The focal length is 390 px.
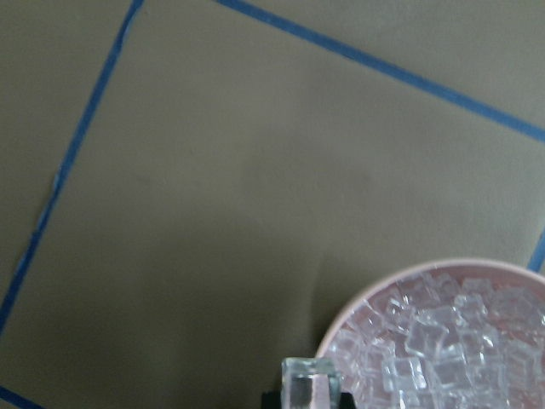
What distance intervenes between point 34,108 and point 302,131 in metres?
0.244

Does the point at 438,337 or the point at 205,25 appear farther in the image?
the point at 205,25

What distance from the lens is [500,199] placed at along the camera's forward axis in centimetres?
33.4

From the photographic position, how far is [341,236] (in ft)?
1.123

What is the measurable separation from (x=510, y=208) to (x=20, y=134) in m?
0.437

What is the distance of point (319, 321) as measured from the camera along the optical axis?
34.4 centimetres

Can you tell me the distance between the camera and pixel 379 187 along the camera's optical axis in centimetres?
34.0

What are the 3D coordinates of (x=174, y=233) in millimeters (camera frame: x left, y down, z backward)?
(88, 27, -351)

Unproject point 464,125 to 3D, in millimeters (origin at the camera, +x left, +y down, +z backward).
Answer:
(-163, -66, -335)

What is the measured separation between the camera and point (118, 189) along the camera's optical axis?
35.3 centimetres

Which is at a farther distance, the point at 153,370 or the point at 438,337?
the point at 153,370

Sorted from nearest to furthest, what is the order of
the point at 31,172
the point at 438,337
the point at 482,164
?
the point at 438,337, the point at 482,164, the point at 31,172

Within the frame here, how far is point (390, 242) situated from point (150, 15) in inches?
11.45

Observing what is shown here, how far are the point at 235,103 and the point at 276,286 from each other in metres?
0.165

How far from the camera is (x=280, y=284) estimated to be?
34.6cm

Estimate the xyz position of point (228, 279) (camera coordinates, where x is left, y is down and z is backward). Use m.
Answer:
(0.040, 0.068, -0.349)

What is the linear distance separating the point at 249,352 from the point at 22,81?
319 mm

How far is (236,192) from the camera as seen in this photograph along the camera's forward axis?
1.139ft

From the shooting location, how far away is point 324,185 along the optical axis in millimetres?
343

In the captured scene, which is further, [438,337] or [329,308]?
[329,308]

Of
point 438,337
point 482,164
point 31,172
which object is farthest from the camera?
point 31,172

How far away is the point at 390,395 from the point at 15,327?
33.0 cm

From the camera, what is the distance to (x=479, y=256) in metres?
0.336
